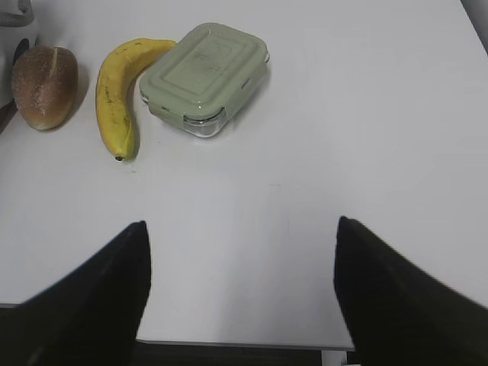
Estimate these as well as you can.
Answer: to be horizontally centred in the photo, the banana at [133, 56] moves right.
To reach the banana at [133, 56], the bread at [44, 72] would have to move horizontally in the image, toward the right.
